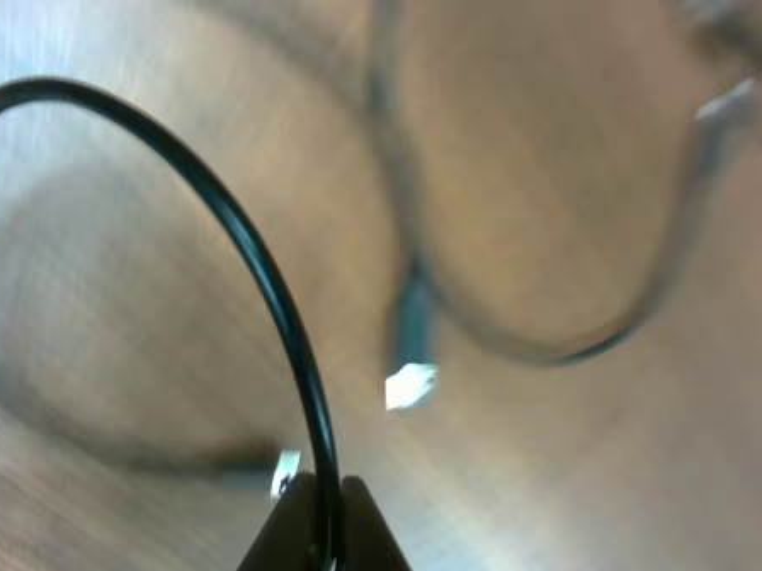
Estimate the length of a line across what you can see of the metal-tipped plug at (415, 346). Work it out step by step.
Actual span ≈ 4.7 cm
Opposite edges: (407, 406), (425, 282)
Apparent span = √((425 - 407)² + (406 - 282)²) = 125 px
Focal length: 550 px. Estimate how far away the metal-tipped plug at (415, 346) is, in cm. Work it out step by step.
Depth = focal length × actual span / apparent span = 550 × 4.7 / 125 = 20.7 cm
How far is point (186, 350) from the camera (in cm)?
17.3
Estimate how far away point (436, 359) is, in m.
0.21
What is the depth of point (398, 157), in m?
0.18
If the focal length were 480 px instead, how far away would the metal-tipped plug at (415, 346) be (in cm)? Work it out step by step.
Depth = focal length × actual span / apparent span = 480 × 4.7 / 125 = 18.0 cm
